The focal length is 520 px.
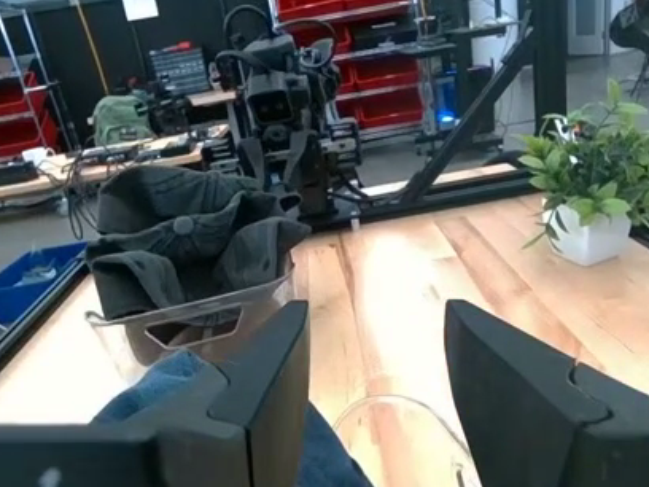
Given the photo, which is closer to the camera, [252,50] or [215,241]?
[215,241]

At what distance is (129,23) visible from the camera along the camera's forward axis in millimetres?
4432

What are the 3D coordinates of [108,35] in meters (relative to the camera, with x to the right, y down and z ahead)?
(-1.861, -1.796, 4.438)

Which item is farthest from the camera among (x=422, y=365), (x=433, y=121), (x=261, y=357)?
(x=433, y=121)

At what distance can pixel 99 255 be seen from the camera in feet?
1.393

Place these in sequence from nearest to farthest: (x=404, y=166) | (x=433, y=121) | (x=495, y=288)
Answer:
(x=495, y=288) < (x=404, y=166) < (x=433, y=121)

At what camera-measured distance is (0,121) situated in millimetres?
4084

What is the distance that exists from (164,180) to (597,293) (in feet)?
1.423

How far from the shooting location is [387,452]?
36.6 centimetres

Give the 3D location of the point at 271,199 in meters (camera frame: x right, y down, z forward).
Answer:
(-0.050, -0.042, 0.489)

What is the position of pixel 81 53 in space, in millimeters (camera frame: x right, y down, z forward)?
(-2084, -1636, 4419)

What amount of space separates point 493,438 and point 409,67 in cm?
460.8

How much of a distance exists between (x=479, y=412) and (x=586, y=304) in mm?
463

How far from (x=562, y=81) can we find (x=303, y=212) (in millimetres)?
424

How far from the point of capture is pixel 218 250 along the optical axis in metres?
0.469

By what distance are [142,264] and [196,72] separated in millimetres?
4476

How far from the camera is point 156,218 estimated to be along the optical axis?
48.0 centimetres

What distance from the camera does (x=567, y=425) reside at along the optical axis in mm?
60

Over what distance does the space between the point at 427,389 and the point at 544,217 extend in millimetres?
254

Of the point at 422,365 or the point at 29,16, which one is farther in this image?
the point at 29,16

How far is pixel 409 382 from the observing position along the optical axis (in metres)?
0.431

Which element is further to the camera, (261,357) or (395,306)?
(395,306)

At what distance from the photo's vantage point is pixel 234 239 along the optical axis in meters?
0.469
